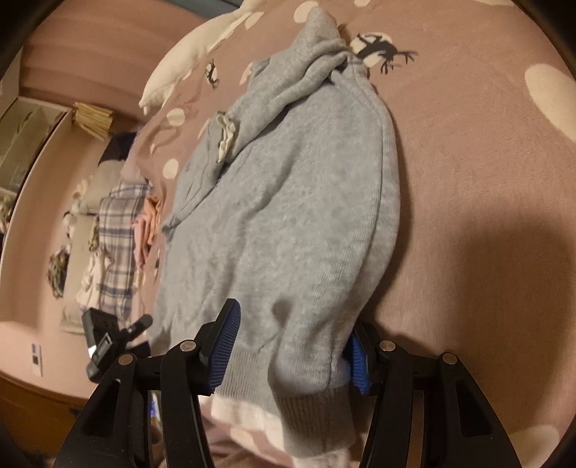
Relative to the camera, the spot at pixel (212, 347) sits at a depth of 7.8 cm.
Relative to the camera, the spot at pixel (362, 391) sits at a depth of 6.7 cm.
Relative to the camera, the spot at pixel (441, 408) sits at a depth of 4.4 cm.
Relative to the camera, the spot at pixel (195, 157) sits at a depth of 41.7 cm.
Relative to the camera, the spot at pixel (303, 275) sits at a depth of 12.6 cm.
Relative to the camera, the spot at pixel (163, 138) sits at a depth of 59.7 cm.
